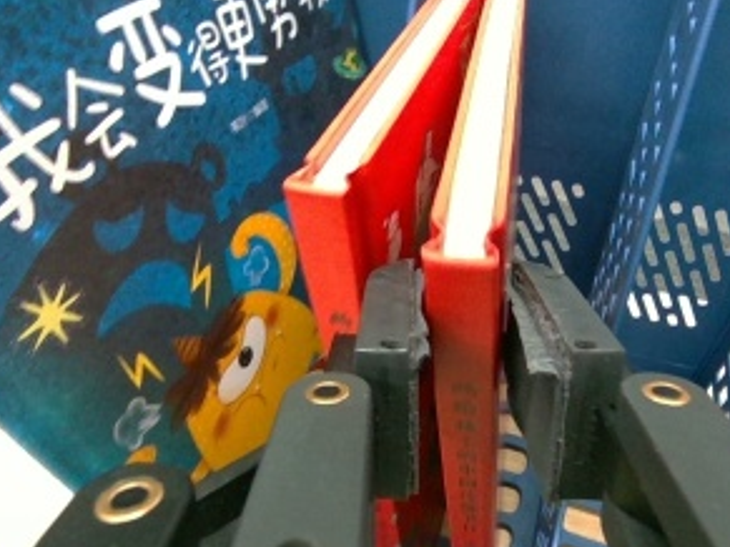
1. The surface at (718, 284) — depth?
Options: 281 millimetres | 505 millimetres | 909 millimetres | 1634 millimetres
281 millimetres
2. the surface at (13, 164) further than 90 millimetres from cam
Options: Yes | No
Yes
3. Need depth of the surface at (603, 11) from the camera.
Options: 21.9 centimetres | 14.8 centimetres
21.9 centimetres
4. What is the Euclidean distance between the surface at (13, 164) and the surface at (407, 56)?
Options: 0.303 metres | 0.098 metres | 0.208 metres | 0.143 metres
0.098 metres
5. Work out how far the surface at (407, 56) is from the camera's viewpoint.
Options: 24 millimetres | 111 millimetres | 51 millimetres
111 millimetres
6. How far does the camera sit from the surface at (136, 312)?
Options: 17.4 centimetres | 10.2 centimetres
17.4 centimetres
